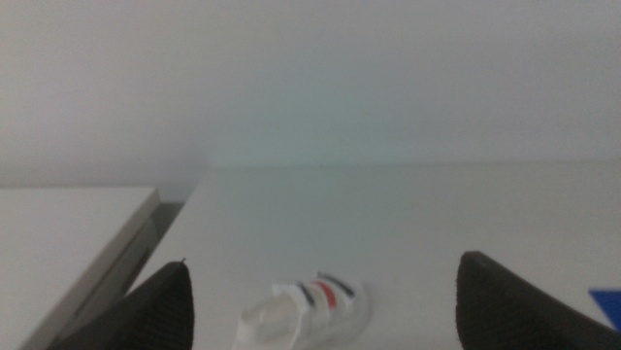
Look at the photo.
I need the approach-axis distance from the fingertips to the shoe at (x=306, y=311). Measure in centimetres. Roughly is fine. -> Around 17cm forward.
